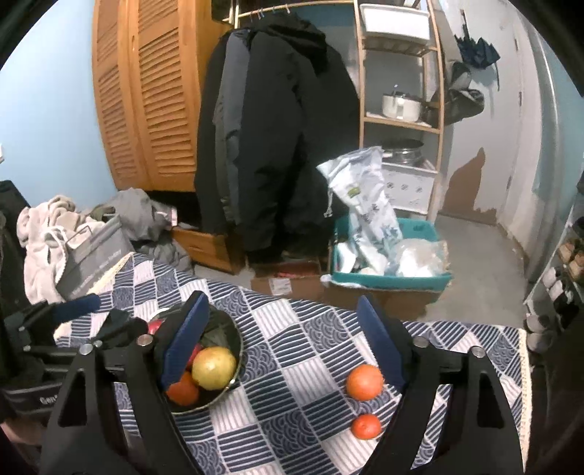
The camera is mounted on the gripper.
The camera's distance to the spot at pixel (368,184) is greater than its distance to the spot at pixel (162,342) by 53.1 centimeters.
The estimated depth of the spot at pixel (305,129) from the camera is 56.2 centimeters.
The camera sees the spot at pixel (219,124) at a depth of 57.6 centimeters.
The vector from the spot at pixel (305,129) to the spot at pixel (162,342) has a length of 60.3 centimeters.
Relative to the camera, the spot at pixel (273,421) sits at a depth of 25.9 centimeters.
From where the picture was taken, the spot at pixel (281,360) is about 34.1 centimeters away.
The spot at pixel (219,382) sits 28.6 centimeters from the camera.
